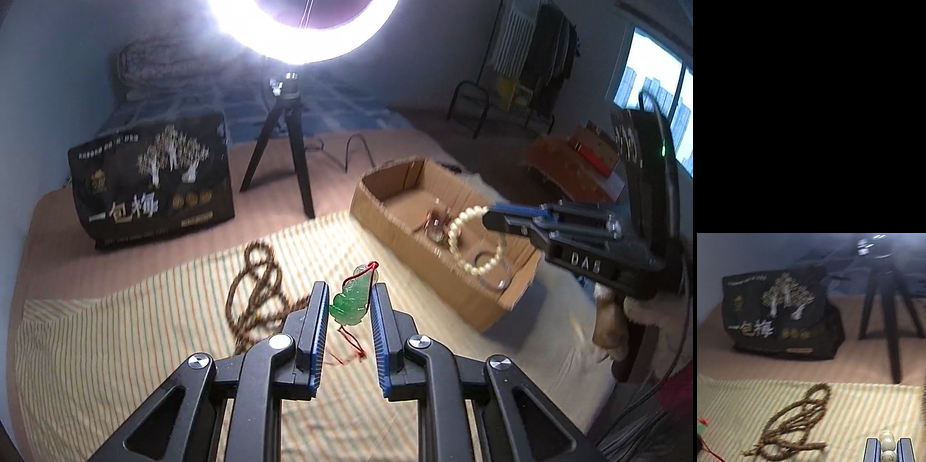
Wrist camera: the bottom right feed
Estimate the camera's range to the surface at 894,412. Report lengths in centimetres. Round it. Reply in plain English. The camera sees the surface at 894,412 at a depth of 30 cm.
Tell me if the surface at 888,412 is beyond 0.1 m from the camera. Yep.
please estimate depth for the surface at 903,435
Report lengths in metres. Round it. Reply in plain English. The depth of the surface at 903,435 is 0.27 m.
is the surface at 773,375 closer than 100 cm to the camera Yep.
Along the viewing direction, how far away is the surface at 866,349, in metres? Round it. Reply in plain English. The surface at 866,349 sits 0.43 m from the camera.
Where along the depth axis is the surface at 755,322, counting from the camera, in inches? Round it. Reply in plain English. The estimated depth of the surface at 755,322 from the camera is 18 in.
